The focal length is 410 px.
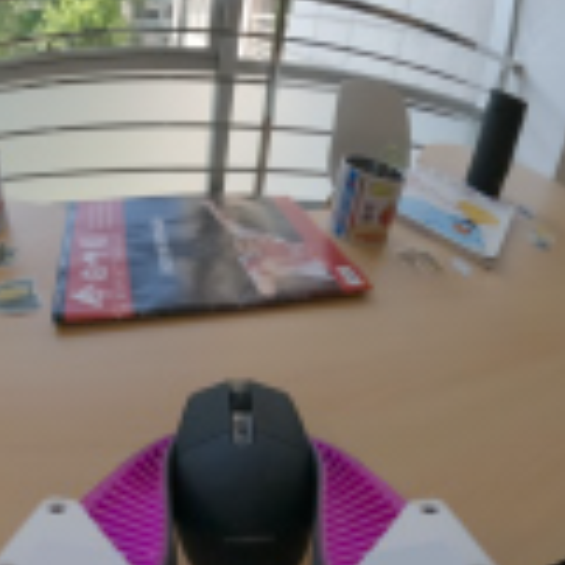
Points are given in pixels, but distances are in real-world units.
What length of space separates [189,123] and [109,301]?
1.53 meters

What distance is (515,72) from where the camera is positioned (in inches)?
69.93

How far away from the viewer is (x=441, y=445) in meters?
0.26

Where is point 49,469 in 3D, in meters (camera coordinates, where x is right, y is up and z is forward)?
(-0.132, -0.108, 0.189)

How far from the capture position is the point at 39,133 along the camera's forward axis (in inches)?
55.52

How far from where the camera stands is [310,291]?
360 mm

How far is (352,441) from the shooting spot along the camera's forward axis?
250 mm

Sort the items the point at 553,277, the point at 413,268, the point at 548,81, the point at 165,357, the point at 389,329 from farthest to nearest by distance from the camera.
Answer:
the point at 548,81 > the point at 553,277 > the point at 413,268 > the point at 389,329 > the point at 165,357

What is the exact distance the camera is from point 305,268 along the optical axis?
389 mm

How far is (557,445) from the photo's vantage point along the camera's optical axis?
0.26m

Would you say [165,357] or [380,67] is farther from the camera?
[380,67]

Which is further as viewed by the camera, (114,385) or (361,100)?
(361,100)

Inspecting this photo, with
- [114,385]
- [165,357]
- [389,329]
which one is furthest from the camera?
[389,329]

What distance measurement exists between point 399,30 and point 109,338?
194.6 centimetres

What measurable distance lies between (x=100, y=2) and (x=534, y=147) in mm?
2166

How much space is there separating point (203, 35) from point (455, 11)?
4.387 ft

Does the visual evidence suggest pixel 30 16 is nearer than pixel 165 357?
No

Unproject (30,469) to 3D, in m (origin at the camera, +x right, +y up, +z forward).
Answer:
(-0.143, -0.109, 0.185)

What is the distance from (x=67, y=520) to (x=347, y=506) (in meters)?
0.08

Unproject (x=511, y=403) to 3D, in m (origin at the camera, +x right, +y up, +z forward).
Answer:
(0.198, -0.100, 0.297)

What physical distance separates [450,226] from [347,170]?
7.86 inches

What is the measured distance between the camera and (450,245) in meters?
0.50

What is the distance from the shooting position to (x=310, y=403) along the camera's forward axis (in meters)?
0.27
